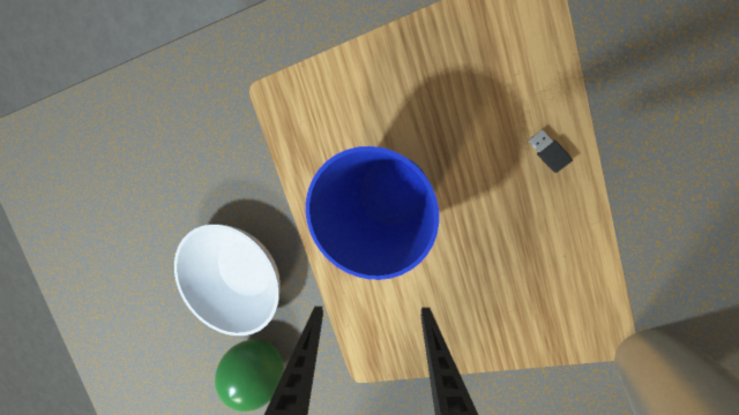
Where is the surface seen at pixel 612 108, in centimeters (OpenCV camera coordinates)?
(17.3, -7.0, 24.8)

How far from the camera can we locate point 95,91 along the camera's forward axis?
364 millimetres

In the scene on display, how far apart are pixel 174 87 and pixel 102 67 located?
61.52 inches

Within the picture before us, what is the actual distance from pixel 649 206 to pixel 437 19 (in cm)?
21.0

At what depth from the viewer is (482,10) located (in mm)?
254

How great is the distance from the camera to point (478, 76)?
0.871ft

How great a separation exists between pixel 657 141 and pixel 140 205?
0.48 m

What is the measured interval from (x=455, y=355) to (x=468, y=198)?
0.496 ft

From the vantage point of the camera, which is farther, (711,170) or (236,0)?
(236,0)

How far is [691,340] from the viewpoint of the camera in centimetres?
27.1

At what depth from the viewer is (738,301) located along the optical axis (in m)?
0.26

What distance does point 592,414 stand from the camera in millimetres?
306

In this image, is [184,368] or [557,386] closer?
[557,386]

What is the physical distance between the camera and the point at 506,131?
0.27 meters

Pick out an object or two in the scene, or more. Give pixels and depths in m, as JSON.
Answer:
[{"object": "ball", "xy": [248, 375], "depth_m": 0.327}, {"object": "bowl", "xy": [228, 279], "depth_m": 0.372}, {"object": "USB stick", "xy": [550, 151], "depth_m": 0.257}, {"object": "cup", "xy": [372, 212], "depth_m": 0.310}]

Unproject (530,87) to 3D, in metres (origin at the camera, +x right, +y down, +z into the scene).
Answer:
(0.119, -0.089, 0.258)

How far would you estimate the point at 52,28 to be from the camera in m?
1.50

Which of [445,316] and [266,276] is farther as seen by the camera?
[266,276]
